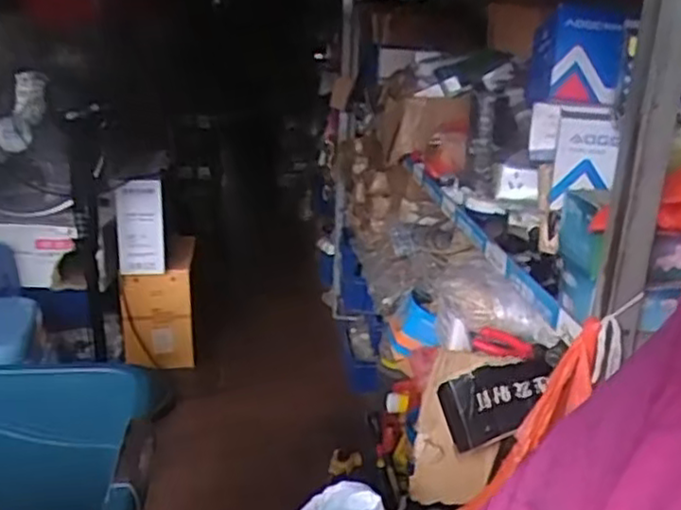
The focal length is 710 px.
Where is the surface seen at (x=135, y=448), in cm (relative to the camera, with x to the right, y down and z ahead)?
(-18.9, 17.9, 66.2)

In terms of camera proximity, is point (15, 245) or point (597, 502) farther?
point (15, 245)

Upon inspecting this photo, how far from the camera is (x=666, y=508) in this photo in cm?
22.3

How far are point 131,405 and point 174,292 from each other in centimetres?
154.5

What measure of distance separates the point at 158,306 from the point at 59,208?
18.20 inches

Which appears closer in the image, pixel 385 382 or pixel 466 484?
pixel 466 484

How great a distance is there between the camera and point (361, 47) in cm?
185.2

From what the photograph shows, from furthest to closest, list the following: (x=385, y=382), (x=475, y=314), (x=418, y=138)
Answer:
(x=385, y=382) → (x=418, y=138) → (x=475, y=314)

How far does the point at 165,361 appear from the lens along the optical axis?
2521mm

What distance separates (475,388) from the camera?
0.906 meters

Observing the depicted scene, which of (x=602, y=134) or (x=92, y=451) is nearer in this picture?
(x=602, y=134)

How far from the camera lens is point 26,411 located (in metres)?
0.873

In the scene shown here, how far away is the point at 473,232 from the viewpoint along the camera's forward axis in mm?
982

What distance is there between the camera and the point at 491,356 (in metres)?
0.931

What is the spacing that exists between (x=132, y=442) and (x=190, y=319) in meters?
1.787

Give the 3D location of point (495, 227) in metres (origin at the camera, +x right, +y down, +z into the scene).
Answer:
(0.226, -0.041, 1.027)

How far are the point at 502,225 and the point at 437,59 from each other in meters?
0.725

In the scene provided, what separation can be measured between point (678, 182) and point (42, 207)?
2.359 m

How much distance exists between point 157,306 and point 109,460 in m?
1.573

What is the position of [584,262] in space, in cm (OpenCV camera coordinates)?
(22.3, 0.6, 63.6)

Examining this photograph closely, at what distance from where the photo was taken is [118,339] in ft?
8.210

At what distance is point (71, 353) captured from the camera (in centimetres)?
240.9

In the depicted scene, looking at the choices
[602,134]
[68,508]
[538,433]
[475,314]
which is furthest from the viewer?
[475,314]
